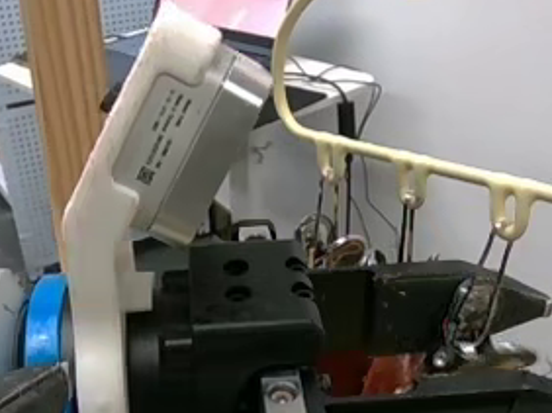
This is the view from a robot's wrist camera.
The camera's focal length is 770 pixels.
Estimate how far from the lens point (69,12) is. (Unit: m) A rough figure will do. -> 0.47 m from the camera.
Estimate how far from the lens point (85,404) is. (Unit: m) A rough figure will do. -> 0.16 m from the camera.
Estimate how far from the lens point (122,402) is. (Unit: m) A rough figure will do. -> 0.16 m from the camera.
